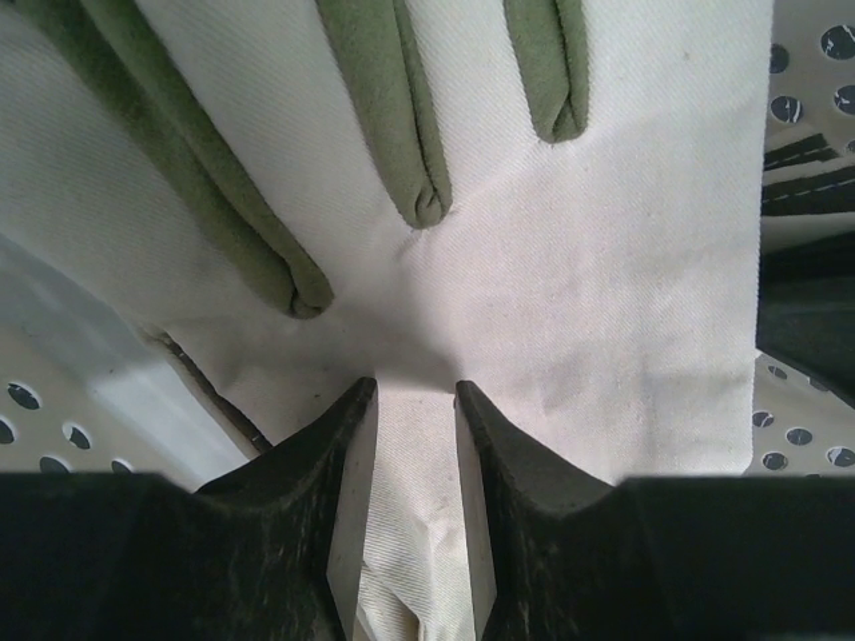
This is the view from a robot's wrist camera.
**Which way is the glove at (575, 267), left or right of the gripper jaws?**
Right.

